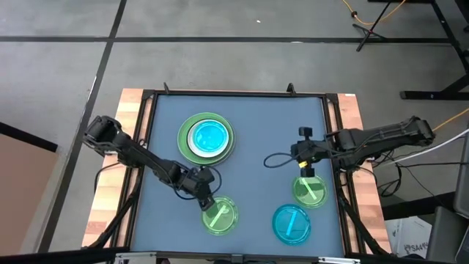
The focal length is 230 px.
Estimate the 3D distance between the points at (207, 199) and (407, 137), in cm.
66.9
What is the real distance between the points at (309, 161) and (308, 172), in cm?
4.2
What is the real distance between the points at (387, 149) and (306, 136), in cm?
27.7
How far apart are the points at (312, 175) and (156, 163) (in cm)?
53.5
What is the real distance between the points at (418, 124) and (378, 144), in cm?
14.0
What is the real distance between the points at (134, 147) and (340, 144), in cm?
61.4
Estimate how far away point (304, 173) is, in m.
0.821
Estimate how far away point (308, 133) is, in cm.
84.9
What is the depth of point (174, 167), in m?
0.758
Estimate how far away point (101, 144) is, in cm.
66.7
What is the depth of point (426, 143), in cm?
71.7
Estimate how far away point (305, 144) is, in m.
0.729
